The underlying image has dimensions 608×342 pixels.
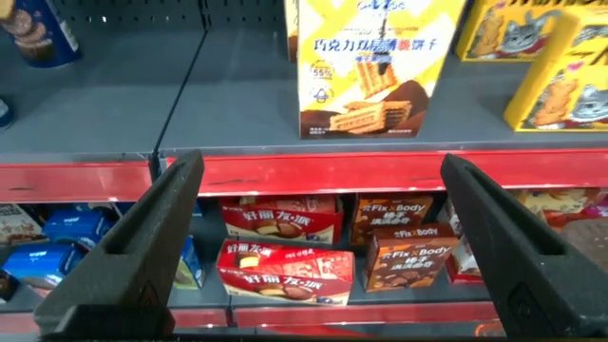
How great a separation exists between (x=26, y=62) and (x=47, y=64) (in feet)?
0.090

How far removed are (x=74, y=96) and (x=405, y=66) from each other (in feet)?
1.179

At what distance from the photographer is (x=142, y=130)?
312 millimetres

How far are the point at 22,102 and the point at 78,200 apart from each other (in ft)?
0.479

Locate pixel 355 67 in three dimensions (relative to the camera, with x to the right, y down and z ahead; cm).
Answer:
(4.1, -8.0, 24.7)

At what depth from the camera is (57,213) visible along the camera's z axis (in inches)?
22.44

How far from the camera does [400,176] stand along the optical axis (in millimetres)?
296

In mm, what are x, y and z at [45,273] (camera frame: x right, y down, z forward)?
(-424, 170, 504)

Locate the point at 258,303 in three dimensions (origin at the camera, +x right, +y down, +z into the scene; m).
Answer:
(-0.084, 0.249, 0.575)

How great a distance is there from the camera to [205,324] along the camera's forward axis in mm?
607

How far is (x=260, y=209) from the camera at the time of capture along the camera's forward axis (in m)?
0.610

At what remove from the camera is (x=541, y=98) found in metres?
0.286

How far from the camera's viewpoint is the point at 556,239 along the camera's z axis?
8.0cm

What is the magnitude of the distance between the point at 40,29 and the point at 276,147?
1.097 feet

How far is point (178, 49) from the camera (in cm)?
43.5

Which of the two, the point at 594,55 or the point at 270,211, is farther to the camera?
the point at 270,211

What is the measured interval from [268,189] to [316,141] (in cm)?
6.6

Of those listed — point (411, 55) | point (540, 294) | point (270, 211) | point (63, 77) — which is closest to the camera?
point (540, 294)

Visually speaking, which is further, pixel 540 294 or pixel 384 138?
pixel 384 138

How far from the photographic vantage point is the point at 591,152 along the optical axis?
30.6 cm

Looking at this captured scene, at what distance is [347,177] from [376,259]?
0.865ft

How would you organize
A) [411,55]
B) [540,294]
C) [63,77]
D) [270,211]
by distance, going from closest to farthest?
[540,294]
[411,55]
[63,77]
[270,211]
